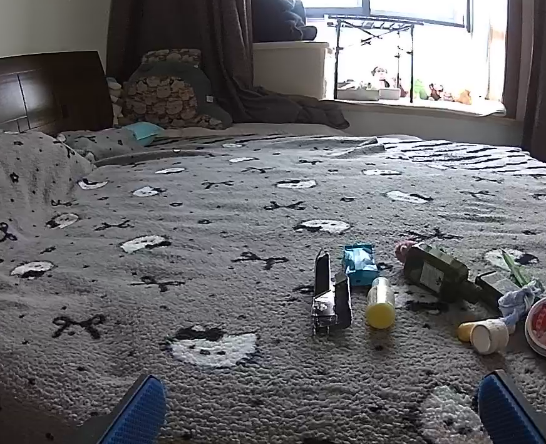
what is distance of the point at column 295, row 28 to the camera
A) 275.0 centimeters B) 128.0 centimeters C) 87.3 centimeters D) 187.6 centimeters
D
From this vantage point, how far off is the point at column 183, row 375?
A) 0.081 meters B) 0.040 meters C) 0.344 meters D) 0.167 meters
C
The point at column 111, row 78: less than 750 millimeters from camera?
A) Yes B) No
B
